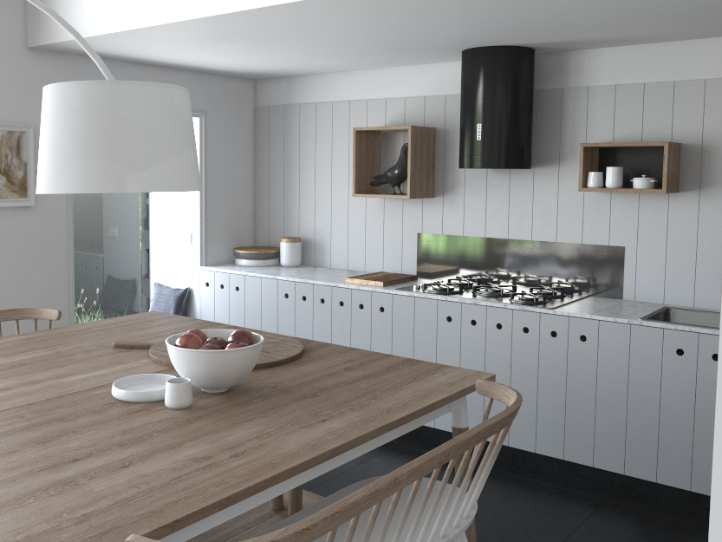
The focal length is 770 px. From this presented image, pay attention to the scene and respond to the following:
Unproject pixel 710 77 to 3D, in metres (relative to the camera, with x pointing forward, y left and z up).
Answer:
(3.98, -1.80, 1.00)

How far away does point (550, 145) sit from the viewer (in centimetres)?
450

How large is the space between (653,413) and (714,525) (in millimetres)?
3329

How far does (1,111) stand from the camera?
421cm

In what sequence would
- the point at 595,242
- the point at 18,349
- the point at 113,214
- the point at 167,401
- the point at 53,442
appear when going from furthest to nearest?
the point at 113,214 → the point at 595,242 → the point at 18,349 → the point at 167,401 → the point at 53,442

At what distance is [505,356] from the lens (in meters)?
4.18

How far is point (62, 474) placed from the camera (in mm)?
1777

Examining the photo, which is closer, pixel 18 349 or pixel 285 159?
pixel 18 349

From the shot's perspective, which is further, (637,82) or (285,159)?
(285,159)

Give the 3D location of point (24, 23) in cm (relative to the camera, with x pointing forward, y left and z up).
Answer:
(427, 194, 142)

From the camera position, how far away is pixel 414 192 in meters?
4.80

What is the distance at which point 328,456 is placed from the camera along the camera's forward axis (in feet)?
6.47

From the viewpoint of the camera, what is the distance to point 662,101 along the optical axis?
4.12 m

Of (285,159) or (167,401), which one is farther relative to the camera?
(285,159)

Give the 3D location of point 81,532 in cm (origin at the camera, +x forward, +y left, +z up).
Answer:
(151, 55, -51)

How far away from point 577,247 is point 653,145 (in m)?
0.77

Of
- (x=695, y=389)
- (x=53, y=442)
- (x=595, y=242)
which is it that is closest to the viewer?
(x=53, y=442)

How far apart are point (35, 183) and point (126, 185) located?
9.32ft

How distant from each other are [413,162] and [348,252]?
3.20ft

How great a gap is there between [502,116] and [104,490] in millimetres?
3187

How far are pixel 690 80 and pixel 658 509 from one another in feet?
7.11

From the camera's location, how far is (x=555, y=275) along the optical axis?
15.0 feet

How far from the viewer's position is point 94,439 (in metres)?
2.01
